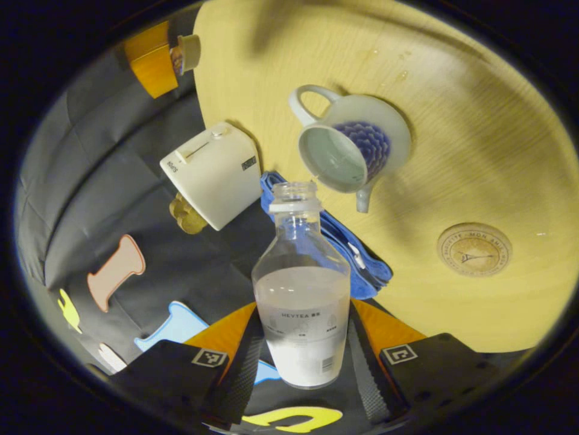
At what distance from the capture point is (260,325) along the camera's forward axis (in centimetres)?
11.0

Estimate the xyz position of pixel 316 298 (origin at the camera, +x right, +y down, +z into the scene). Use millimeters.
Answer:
(14, 47, 90)

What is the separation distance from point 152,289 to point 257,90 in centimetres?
53.6

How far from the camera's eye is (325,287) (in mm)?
93

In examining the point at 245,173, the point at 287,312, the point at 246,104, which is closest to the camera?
the point at 287,312

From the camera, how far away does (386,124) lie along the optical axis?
0.094m

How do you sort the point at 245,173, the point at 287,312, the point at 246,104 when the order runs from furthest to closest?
the point at 245,173 → the point at 246,104 → the point at 287,312

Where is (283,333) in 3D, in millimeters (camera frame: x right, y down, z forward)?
(-4, 75, 92)

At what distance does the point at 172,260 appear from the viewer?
1.352 ft

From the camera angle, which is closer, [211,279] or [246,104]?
[246,104]

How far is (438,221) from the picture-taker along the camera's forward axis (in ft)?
0.484

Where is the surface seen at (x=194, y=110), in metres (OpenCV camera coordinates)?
(-0.260, -0.329, 0.399)

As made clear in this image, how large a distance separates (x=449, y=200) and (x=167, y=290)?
0.568 meters

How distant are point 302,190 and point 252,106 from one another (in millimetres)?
220

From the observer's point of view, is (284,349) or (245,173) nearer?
(284,349)

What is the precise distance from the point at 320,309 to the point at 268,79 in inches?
9.97

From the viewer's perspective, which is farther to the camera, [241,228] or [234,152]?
[241,228]

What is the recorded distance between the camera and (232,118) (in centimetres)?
29.8

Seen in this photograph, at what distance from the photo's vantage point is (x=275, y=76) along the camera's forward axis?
15.9 centimetres

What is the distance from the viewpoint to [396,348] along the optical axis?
0.185ft

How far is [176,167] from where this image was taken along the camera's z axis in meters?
0.267

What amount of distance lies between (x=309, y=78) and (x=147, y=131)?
450mm

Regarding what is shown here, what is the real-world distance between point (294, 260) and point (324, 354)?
75 millimetres
